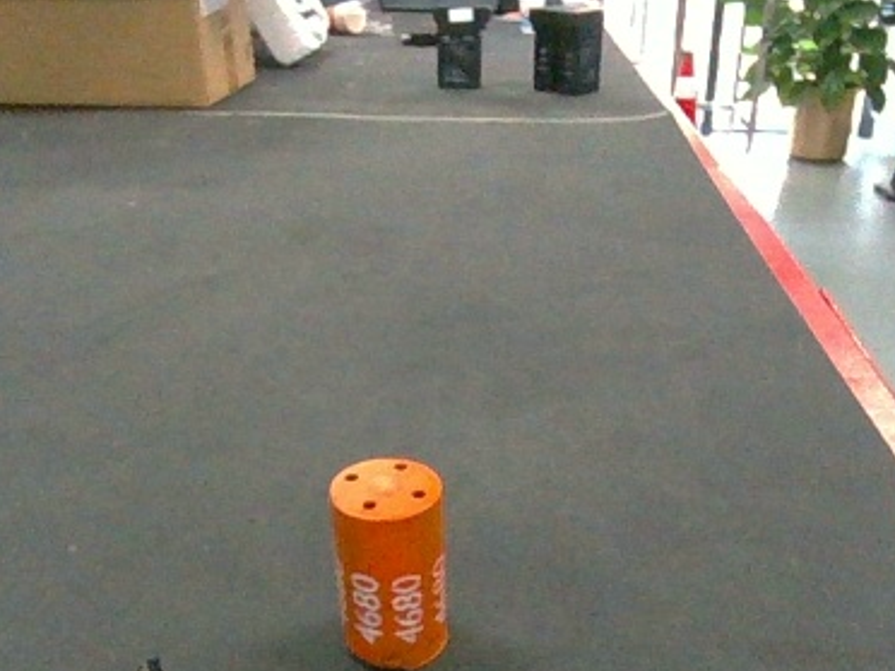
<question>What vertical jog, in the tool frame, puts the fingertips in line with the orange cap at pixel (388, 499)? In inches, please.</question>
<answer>5.4 inches down.</answer>
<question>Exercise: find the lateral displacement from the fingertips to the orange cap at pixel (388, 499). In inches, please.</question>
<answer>1.8 inches left.</answer>
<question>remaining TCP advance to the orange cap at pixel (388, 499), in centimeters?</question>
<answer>22.8 centimeters.</answer>
